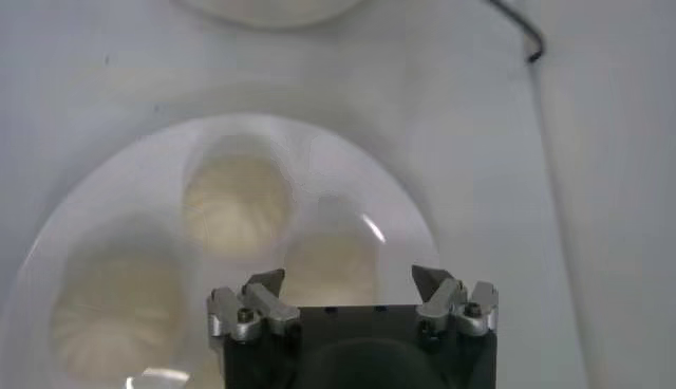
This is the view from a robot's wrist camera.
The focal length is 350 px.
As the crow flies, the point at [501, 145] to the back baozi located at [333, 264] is 223 mm.
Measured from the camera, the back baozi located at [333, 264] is 302 mm away.
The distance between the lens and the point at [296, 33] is 347 mm.
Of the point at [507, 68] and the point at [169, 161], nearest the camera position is the point at [169, 161].
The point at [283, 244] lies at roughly 296 mm from the camera.
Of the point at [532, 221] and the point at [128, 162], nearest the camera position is the point at [128, 162].
